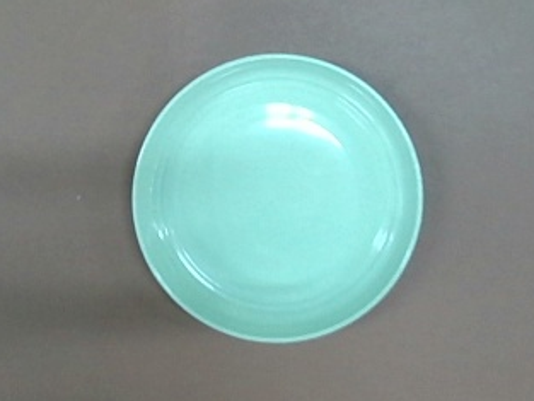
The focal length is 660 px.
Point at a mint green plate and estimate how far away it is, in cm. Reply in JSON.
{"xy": [277, 198], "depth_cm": 47.2}
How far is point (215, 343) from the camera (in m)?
0.505
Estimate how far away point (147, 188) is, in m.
0.459
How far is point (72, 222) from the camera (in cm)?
48.5
